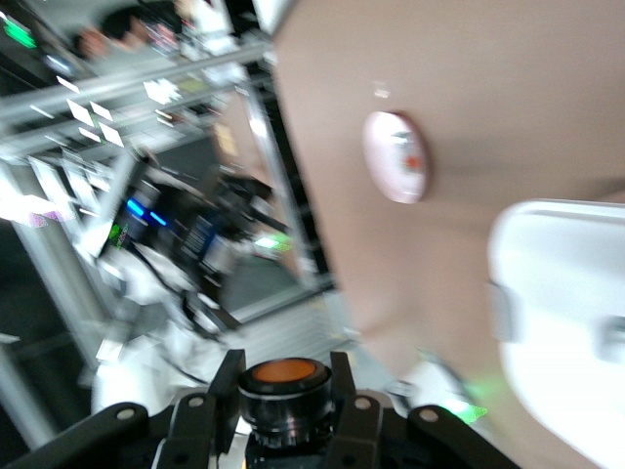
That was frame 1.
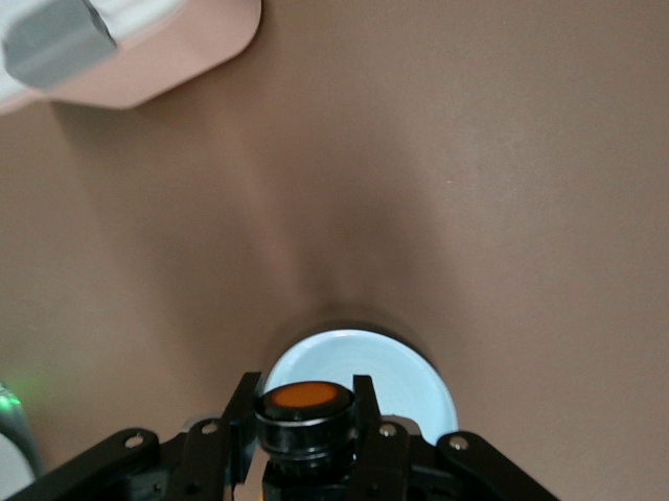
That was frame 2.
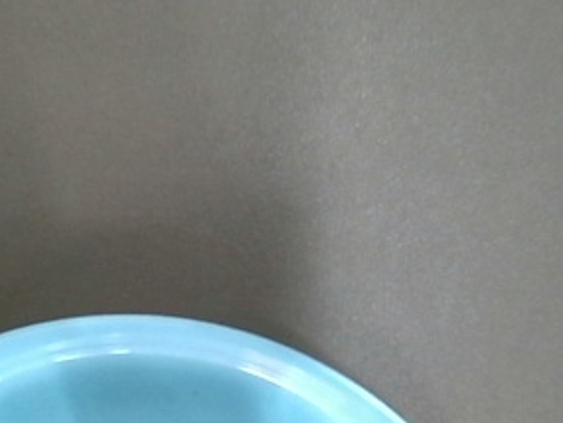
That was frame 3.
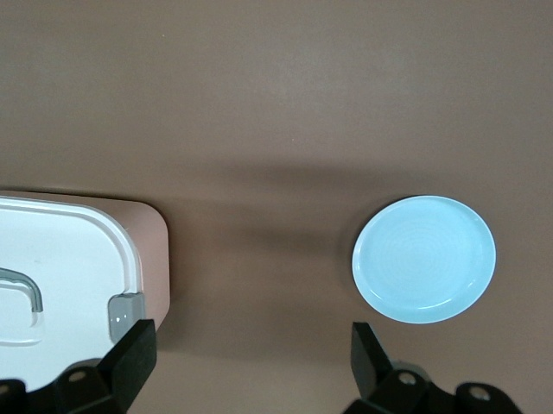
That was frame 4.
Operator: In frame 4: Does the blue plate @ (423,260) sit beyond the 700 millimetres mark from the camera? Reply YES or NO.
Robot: NO
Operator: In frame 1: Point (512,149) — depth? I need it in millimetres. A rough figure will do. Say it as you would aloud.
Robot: four hundred ninety-three millimetres
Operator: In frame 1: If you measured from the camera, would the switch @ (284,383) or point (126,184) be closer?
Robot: the switch @ (284,383)
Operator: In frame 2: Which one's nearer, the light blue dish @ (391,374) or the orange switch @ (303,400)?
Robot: the orange switch
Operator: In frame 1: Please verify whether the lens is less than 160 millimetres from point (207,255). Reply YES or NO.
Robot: NO
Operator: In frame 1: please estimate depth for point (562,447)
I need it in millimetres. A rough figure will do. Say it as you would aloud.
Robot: six hundred six millimetres
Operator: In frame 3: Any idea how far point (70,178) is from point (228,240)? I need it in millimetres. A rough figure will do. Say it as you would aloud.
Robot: forty-one millimetres
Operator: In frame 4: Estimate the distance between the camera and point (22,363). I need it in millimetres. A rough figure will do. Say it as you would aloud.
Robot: three hundred eighty-three millimetres
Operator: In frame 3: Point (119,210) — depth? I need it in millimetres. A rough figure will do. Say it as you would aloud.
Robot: one hundred eighty-eight millimetres
